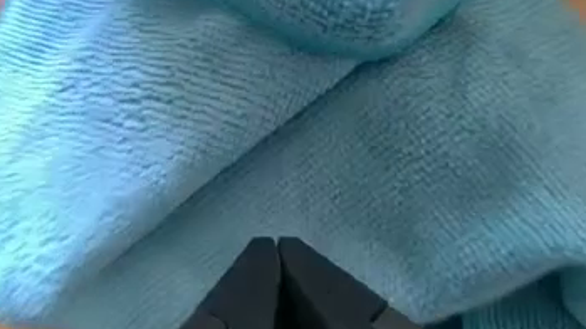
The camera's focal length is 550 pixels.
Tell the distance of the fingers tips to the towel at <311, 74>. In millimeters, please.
Approx. 41mm
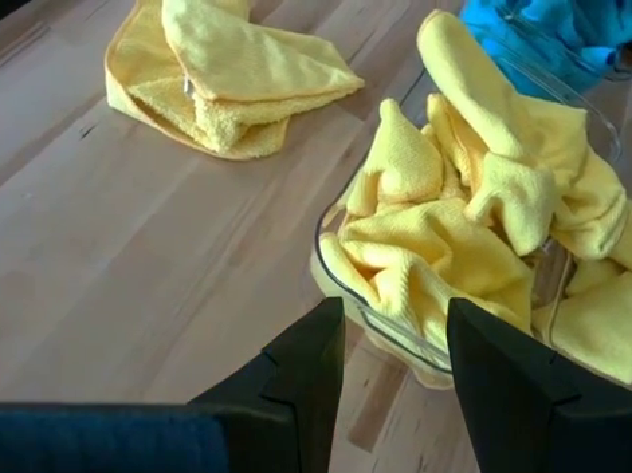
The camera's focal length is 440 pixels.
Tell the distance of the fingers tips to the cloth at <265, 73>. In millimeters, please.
Approx. 322mm
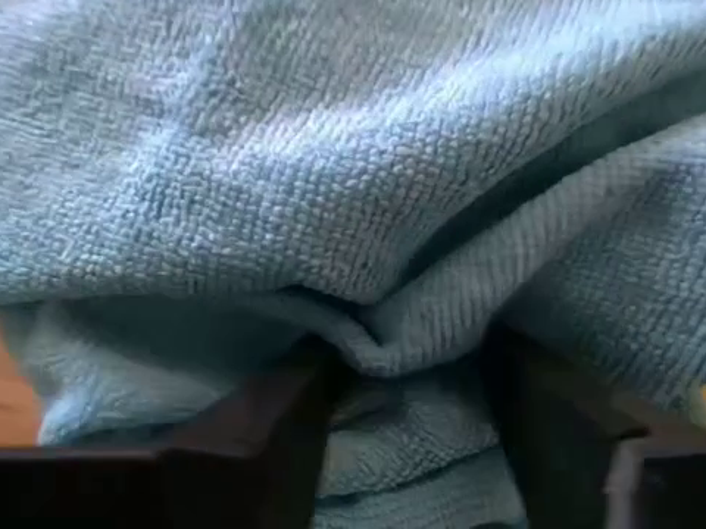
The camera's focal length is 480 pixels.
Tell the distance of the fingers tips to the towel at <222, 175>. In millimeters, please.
Approx. 57mm
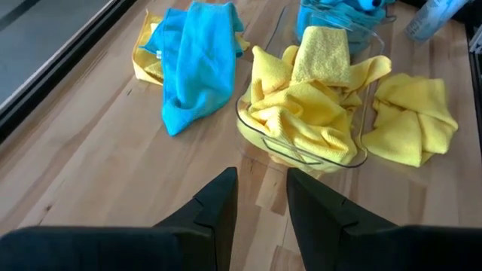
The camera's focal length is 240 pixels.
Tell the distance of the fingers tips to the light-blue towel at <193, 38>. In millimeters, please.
Approx. 365mm
